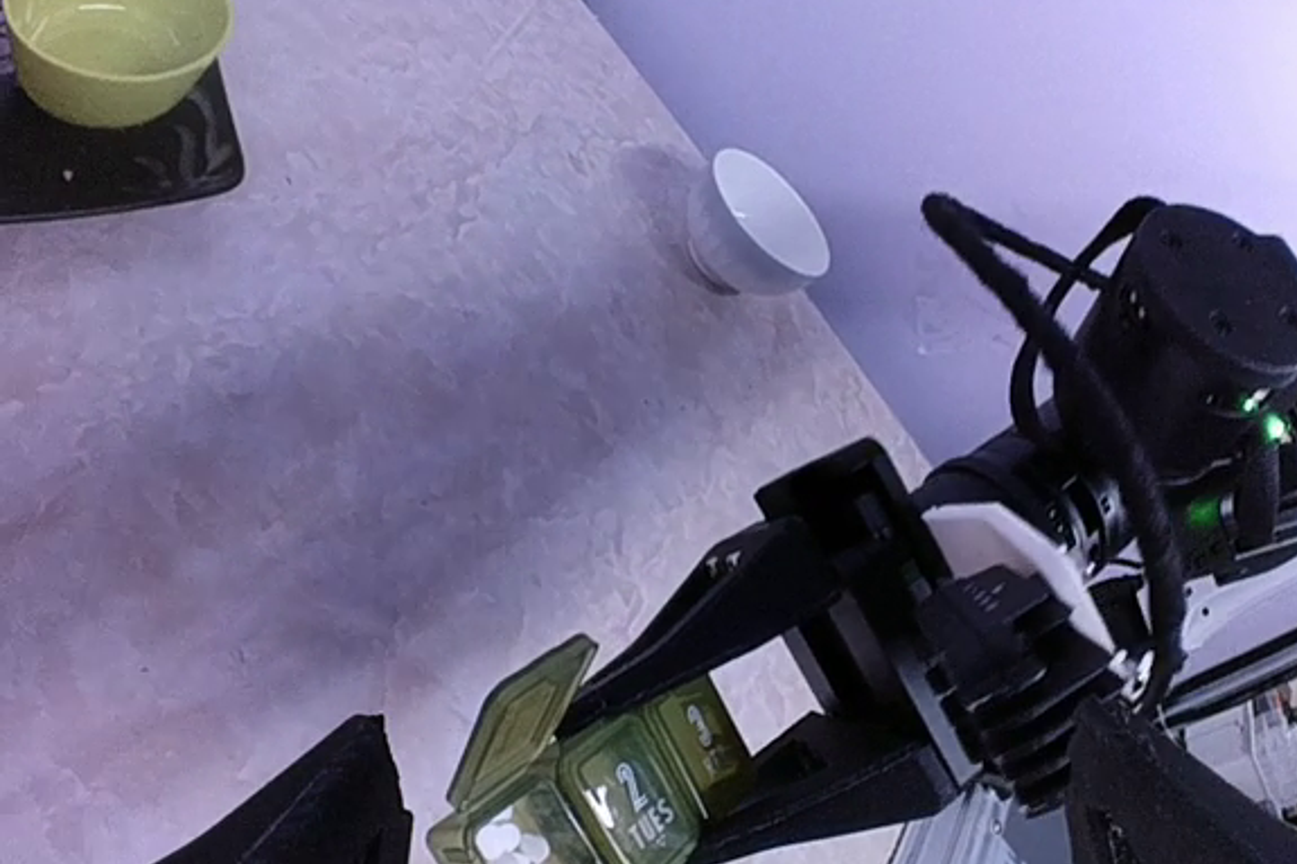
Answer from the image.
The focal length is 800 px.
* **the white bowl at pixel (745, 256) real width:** 101 mm.
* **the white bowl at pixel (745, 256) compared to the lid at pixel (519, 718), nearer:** The lid.
